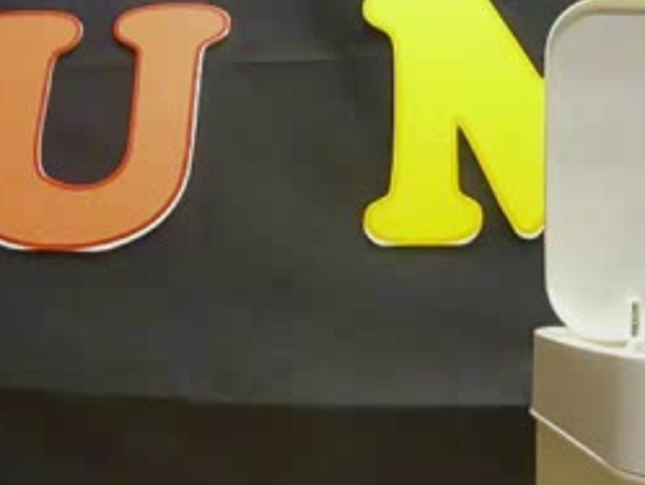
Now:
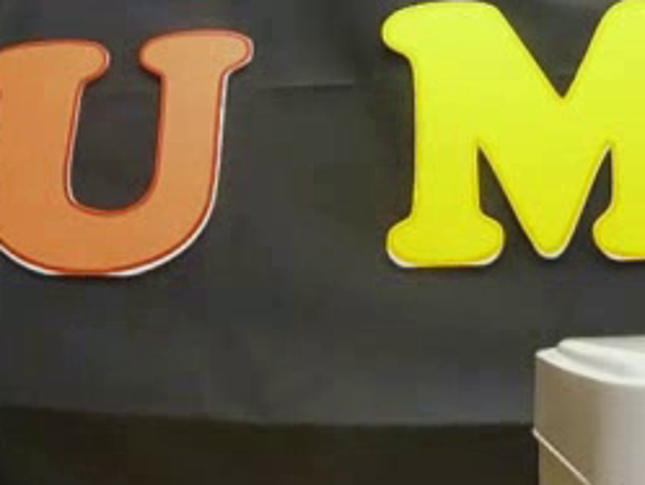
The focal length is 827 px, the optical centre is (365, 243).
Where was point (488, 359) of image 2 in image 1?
[467, 339]
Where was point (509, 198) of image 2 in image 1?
[488, 177]
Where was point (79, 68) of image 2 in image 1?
[51, 40]
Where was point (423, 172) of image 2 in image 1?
[402, 150]
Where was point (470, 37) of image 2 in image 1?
[451, 15]
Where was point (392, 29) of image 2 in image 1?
[373, 6]
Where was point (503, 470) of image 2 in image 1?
[489, 453]
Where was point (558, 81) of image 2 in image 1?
[539, 62]
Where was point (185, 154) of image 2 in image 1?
[159, 128]
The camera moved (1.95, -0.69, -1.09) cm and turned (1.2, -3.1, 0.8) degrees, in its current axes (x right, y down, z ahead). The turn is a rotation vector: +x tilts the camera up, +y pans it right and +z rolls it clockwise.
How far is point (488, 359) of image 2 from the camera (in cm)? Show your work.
Match in image 1: (467, 339)
Lens distortion: too large to triangulate
Estimated depth: about 73.8 cm
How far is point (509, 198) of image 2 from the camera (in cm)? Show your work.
Match in image 1: (488, 177)
Lens distortion: too large to triangulate
Estimated depth: about 76.3 cm
